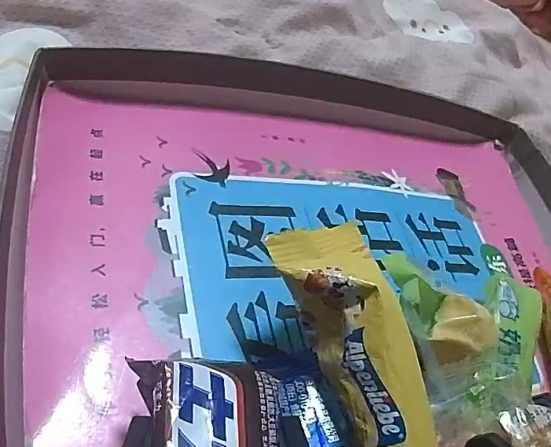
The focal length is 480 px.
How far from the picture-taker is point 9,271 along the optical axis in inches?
5.15

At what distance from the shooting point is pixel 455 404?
5.88 inches

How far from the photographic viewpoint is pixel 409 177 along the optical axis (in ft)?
0.856

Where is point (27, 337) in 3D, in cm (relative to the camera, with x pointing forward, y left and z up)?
(13.4, 7.7, -3.4)

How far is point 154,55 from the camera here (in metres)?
0.212

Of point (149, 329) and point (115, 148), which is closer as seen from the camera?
point (149, 329)

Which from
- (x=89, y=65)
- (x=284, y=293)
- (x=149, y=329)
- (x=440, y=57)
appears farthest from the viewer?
(x=440, y=57)

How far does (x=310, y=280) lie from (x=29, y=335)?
0.089 m

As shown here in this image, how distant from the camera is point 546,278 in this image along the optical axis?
22.4 cm

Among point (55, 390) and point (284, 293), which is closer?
point (55, 390)

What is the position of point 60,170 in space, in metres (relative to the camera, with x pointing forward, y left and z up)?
(0.180, 0.085, 0.024)

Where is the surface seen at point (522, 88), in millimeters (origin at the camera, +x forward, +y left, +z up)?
(397, -228, 132)

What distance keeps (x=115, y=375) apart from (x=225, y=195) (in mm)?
93

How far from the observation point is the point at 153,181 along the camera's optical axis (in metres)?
0.196

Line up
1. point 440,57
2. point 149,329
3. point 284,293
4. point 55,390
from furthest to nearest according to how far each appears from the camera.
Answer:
point 440,57 > point 284,293 > point 149,329 > point 55,390

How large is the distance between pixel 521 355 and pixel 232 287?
12.4 cm

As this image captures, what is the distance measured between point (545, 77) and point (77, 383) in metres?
0.546

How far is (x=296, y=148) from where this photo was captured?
24.2 centimetres

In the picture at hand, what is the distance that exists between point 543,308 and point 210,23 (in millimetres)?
245

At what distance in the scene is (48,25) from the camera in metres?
0.235

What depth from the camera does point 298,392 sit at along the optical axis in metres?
0.131

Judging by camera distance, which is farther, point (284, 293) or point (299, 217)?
point (299, 217)

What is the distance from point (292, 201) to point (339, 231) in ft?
0.195
